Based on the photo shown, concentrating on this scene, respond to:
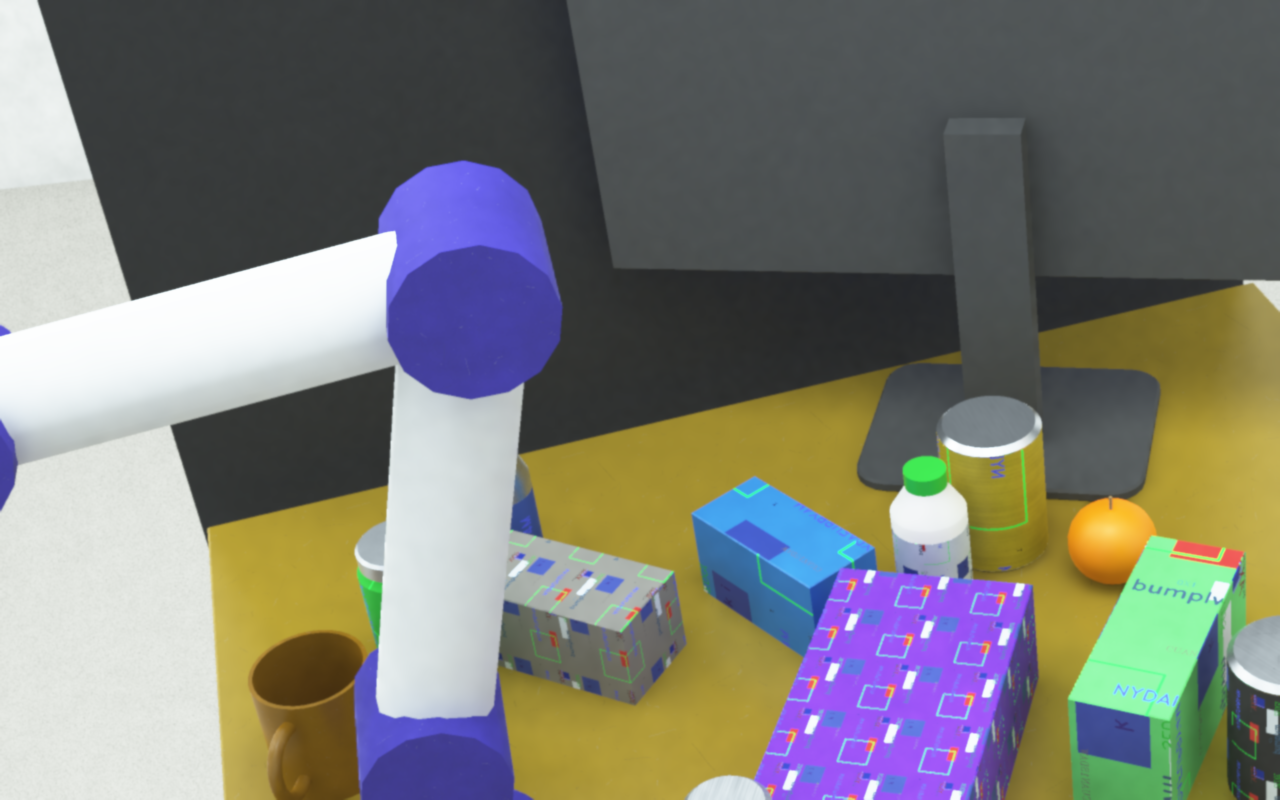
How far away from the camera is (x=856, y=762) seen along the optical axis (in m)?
1.363

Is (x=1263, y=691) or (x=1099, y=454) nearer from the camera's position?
(x=1263, y=691)

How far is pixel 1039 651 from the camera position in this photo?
5.075 ft

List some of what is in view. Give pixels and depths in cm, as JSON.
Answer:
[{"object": "bottle", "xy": [930, 523], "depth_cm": 155.0}, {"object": "box", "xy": [1157, 675], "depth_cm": 137.1}]

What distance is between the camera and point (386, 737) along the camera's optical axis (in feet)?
4.324

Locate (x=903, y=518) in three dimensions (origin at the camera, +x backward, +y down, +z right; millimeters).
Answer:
(-1558, 82, 183)

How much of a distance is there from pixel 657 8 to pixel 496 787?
1.993 feet

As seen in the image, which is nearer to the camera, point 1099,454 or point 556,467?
point 1099,454

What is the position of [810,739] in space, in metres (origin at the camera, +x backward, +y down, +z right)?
(-1.386, 0.209, 0.105)

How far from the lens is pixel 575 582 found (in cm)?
157.7

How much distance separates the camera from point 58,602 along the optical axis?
3345 mm

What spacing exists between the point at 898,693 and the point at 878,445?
38.5 centimetres

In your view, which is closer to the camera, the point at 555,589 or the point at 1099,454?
the point at 555,589

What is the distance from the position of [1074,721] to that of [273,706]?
52.0 cm

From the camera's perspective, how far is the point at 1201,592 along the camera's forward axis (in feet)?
4.690

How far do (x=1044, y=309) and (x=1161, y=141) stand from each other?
0.360m

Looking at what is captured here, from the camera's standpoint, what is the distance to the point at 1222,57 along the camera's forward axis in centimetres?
153.9

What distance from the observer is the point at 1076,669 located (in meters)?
1.526
